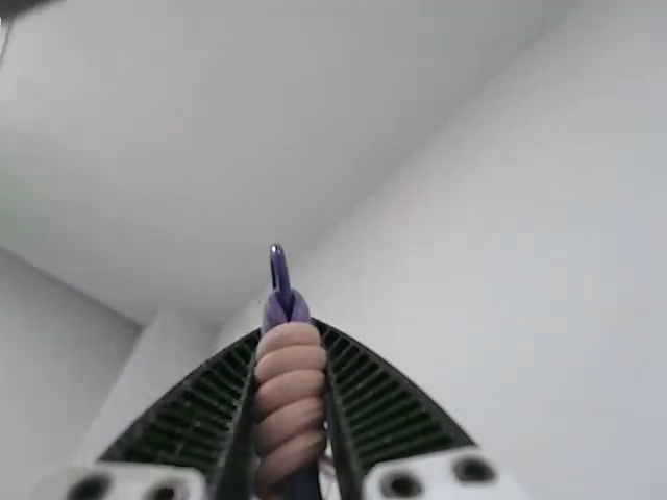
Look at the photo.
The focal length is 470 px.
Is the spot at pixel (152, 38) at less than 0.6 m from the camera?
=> No.
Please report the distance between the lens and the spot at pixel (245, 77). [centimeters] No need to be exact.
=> Around 110 cm.
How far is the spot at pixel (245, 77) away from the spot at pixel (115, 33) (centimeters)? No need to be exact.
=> Around 31 cm.
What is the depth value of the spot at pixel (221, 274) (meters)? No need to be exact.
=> Around 1.52 m.
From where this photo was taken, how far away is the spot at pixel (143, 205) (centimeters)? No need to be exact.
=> Around 139 cm.
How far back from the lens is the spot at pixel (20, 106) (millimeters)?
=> Around 1253 mm.
